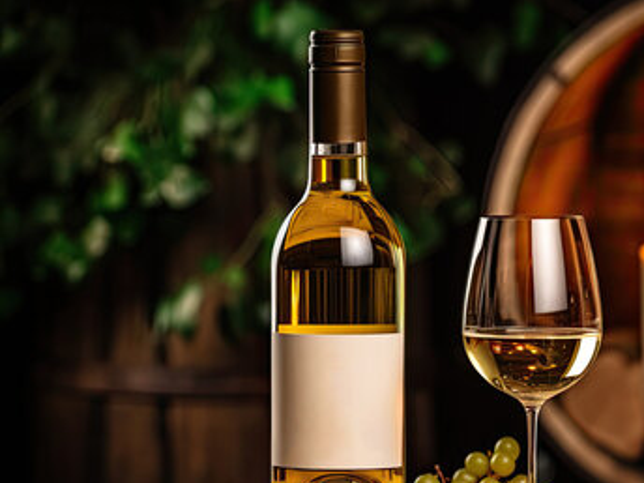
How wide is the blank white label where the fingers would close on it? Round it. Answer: about 8 centimetres
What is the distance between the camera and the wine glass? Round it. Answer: about 139 centimetres
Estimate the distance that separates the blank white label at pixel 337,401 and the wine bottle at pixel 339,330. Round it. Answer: about 6 centimetres
